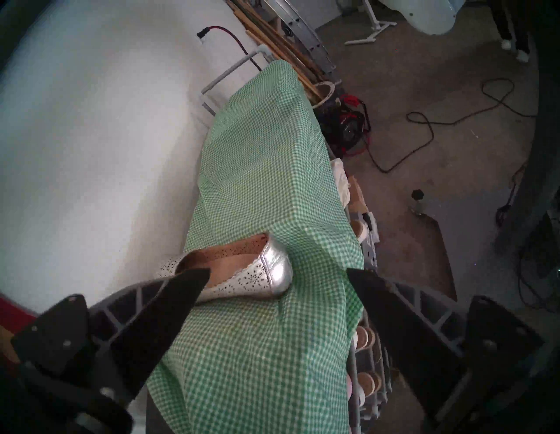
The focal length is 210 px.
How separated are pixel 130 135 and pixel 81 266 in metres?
0.310

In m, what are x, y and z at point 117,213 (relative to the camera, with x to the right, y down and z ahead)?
(-0.319, -0.003, 0.386)

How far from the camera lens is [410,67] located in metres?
1.638

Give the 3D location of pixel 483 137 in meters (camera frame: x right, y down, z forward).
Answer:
(1.225, -0.471, 1.040)

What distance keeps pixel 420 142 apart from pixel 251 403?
1.601m

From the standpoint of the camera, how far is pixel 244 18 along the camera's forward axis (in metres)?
1.347

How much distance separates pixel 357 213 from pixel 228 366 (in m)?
0.677

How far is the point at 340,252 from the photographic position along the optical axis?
0.842 ft

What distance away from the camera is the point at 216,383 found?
191mm

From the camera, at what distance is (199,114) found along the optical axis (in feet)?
2.248

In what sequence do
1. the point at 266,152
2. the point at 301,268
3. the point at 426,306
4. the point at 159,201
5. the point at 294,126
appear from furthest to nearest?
1. the point at 159,201
2. the point at 266,152
3. the point at 294,126
4. the point at 301,268
5. the point at 426,306

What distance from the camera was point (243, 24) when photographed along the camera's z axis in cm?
138.8

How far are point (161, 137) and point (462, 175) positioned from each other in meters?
1.423

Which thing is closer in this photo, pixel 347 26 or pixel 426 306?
pixel 426 306

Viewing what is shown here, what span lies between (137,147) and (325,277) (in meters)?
0.496

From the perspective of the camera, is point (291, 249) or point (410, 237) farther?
point (410, 237)

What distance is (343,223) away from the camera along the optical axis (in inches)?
13.29

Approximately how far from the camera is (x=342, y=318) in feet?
0.764

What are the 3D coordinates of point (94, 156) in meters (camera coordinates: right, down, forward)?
(-0.369, -0.117, 0.368)

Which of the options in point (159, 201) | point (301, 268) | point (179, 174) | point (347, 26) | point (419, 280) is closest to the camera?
point (301, 268)

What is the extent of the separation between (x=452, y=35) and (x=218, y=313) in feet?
9.444

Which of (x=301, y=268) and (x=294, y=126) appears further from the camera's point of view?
(x=294, y=126)

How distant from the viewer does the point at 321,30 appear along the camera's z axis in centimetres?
317.2
